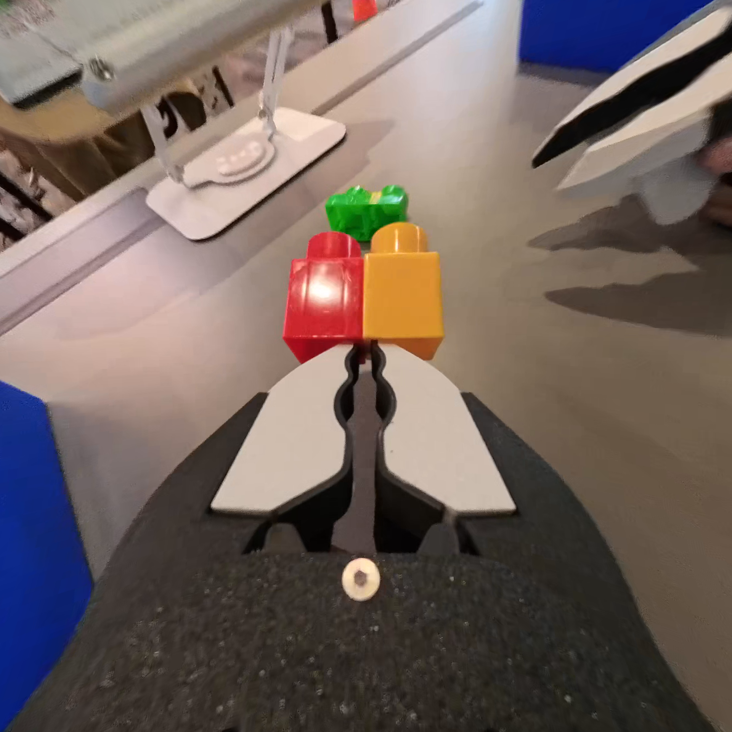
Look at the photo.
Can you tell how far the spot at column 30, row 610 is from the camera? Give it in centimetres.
The spot at column 30, row 610 sits about 13.7 centimetres away.
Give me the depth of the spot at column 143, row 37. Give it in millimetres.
It's about 196 millimetres away.
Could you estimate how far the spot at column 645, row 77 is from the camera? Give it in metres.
Roughly 0.160 metres.
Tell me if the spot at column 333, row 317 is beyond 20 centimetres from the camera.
no
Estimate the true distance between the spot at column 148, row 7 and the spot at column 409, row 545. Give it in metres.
approx 0.373 metres
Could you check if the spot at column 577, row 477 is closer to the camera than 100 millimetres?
no
